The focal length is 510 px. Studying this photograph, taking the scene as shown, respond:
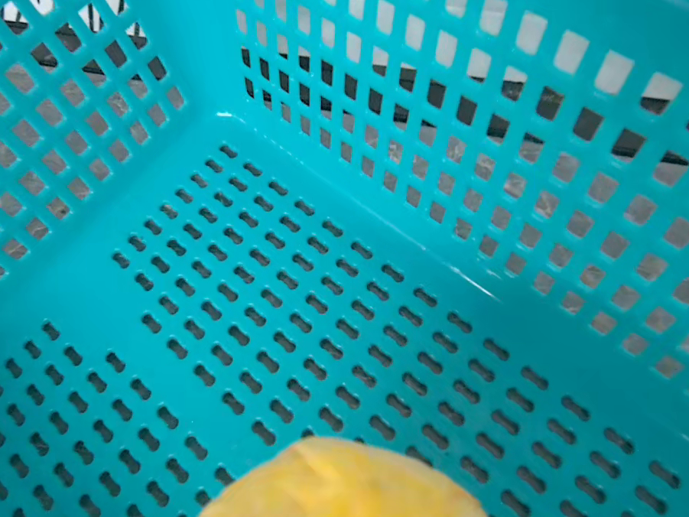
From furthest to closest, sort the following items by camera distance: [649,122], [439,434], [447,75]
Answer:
[439,434], [447,75], [649,122]

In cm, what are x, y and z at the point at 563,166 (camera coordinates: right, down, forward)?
(6.6, -2.5, 15.5)

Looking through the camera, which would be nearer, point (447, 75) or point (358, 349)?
point (447, 75)

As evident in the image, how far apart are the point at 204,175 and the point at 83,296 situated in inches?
2.66

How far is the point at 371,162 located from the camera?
205mm

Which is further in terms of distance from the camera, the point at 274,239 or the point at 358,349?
the point at 274,239

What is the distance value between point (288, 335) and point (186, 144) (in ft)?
0.318

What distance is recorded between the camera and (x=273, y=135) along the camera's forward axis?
223 mm

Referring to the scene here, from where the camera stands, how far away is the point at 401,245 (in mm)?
198

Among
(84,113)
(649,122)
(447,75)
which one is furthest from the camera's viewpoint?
(84,113)

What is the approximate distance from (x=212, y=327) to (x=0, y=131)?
9.5 centimetres

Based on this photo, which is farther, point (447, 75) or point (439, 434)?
point (439, 434)

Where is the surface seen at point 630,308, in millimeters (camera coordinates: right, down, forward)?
(85, 14, 153)

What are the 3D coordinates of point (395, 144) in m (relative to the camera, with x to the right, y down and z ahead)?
(0.019, -0.040, 0.196)

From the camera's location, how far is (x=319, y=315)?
0.191 meters

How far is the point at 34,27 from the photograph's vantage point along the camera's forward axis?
17.2 cm

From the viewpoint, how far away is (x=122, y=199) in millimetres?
218

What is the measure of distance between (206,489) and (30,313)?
9.9 cm

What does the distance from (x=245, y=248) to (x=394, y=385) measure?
0.256 ft

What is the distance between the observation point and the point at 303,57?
0.624 ft

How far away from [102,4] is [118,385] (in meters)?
0.127

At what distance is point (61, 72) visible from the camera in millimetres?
183

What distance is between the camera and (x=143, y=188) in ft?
0.726
